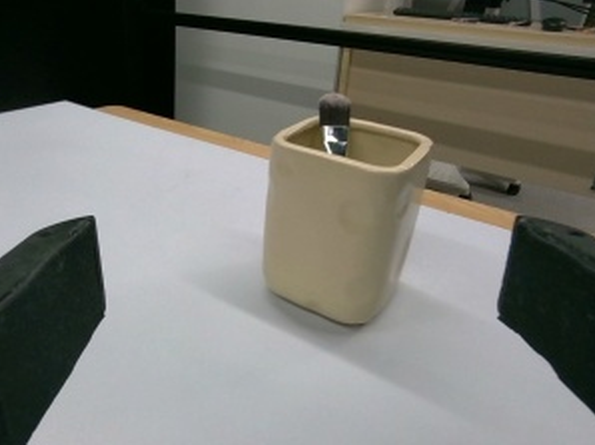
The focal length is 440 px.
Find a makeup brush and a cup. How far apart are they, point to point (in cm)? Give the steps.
Makeup brush: at (336, 104), depth ≈ 28.4 cm
Cup: at (342, 200), depth ≈ 22.7 cm
Offset in the image plane ≈ 6.4 cm
Depth offset = 28.4 − 22.7 = 5.7 cm
Distance = √(offset in the image plane² + depth offset²) = √(6.4² + 5.7²) = 8.6 cm
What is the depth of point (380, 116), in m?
1.495
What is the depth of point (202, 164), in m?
0.496
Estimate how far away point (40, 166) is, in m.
0.464
